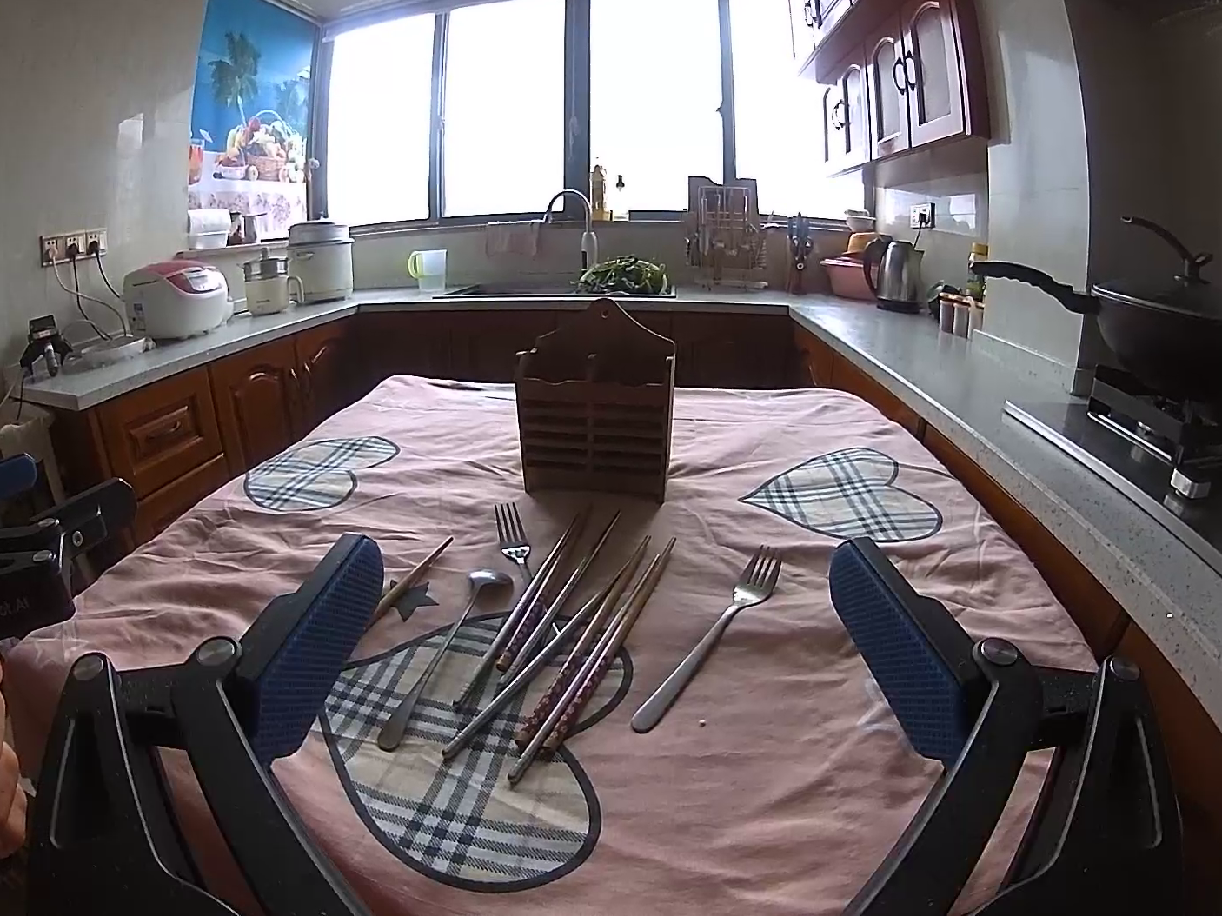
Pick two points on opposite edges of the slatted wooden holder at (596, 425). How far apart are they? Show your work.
Real size: about 14.9 cm
Edges: (515, 394), (673, 403)
Apparent size = sqrt((673 - 515)^2 + (403 - 394)^2) = 158 px
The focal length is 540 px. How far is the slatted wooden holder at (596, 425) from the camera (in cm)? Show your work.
Depth = focal length * real size / apparent size = 540 * 14.9 / 158 = 50.9 cm
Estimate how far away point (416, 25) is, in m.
2.12
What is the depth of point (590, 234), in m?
1.98
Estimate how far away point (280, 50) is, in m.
1.83
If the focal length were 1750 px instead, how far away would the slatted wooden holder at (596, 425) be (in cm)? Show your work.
Depth = focal length * real size / apparent size = 1750 * 14.9 / 158 = 165.0 cm
